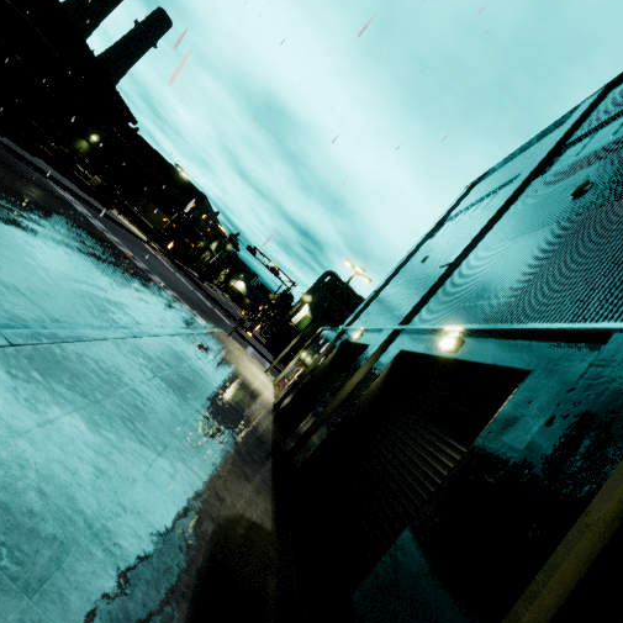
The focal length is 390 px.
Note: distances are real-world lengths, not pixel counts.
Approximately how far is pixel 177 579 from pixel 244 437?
21.2 ft

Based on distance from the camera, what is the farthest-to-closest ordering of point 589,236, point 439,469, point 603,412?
point 589,236
point 439,469
point 603,412

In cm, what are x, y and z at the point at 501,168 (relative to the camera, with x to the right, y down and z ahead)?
(844, -645, 1772)

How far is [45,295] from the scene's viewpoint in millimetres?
8443

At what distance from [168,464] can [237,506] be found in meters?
1.55

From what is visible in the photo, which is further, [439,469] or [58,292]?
[58,292]

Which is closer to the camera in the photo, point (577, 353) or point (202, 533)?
point (577, 353)

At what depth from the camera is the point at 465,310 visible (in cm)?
843

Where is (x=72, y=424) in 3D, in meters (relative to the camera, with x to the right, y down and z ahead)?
(-3.05, 1.43, 4.96)

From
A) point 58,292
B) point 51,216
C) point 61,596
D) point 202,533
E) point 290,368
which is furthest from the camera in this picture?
point 290,368

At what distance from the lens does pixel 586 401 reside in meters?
3.73

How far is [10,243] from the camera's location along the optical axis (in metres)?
9.36

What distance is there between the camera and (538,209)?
9440 millimetres

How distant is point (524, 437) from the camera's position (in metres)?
4.36

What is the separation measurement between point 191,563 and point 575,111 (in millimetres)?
16016

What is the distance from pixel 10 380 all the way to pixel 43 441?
0.98m

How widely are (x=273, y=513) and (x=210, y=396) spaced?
4286 millimetres

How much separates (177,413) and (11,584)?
210 inches

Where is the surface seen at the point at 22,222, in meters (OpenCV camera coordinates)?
(-9.09, -2.80, 11.75)

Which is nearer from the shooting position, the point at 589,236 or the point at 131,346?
the point at 589,236

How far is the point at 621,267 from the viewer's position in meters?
5.17

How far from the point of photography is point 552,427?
151 inches

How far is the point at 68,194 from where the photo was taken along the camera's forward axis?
88.6ft
